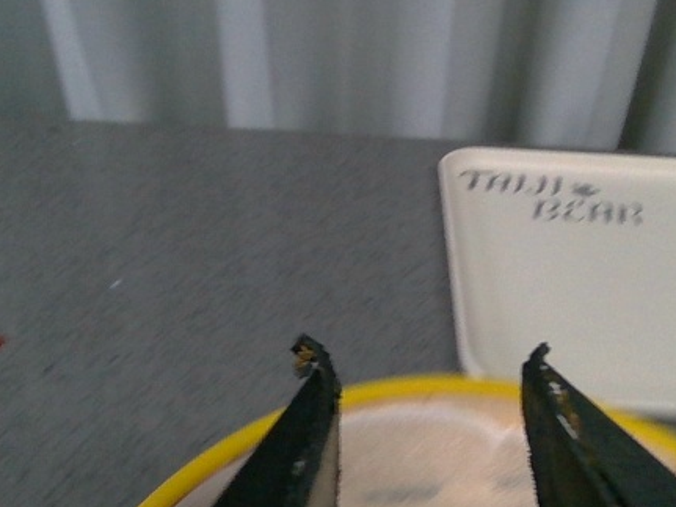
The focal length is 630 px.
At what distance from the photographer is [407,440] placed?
213 millimetres

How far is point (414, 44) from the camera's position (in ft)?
1.67

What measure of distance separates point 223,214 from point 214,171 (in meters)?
0.07

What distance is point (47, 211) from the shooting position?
450 millimetres

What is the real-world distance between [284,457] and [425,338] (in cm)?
27.0

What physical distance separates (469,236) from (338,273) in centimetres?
10.6

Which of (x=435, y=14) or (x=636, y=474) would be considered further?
(x=435, y=14)

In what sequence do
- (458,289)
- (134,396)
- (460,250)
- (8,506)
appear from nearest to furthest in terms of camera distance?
(8,506) < (134,396) < (458,289) < (460,250)

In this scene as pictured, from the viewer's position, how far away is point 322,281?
381mm

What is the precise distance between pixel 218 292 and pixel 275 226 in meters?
0.08

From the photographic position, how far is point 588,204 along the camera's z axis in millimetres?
481

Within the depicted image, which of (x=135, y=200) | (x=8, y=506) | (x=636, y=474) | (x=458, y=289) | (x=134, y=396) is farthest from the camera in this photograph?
(x=135, y=200)

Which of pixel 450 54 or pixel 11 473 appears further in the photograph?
pixel 450 54

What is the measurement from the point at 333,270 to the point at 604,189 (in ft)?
0.84

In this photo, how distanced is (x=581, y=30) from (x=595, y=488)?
0.48 meters

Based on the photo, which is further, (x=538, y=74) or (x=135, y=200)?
(x=538, y=74)

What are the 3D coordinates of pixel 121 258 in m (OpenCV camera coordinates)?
(-0.136, 0.003, 0.400)

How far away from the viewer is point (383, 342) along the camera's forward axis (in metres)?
0.34

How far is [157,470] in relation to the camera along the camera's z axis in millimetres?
261

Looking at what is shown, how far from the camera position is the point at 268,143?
1.852ft

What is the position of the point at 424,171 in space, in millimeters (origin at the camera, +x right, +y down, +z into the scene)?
(72, -68, 517)

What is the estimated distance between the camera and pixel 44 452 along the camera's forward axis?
0.880 ft

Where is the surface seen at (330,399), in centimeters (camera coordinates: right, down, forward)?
(-0.1, 2.0, 8.8)
